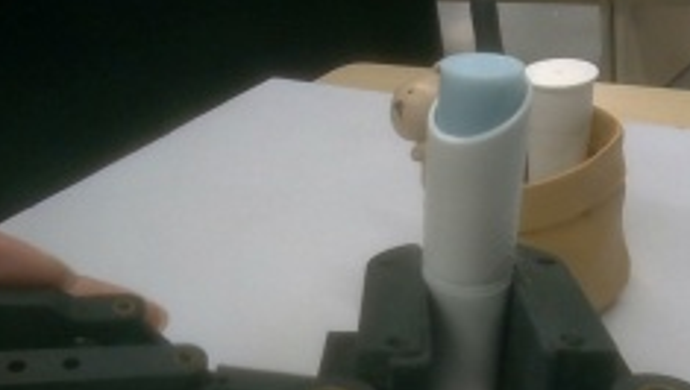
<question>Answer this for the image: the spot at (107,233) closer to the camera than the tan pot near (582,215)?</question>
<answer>no</answer>
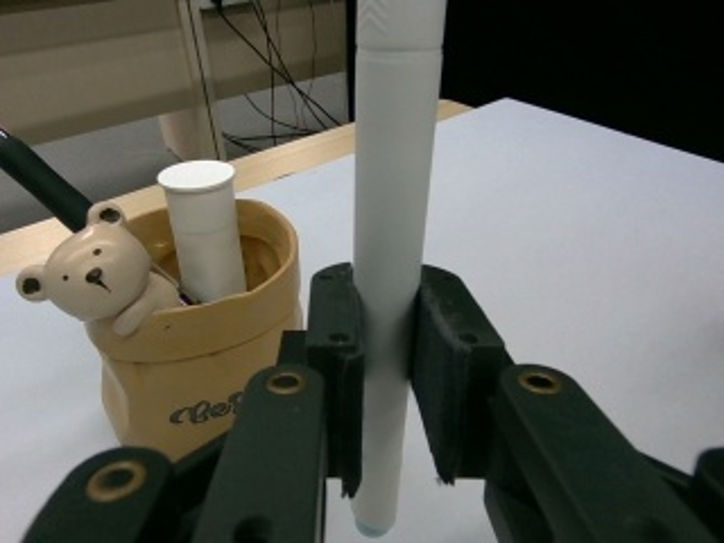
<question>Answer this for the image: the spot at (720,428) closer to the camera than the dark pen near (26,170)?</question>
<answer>no</answer>
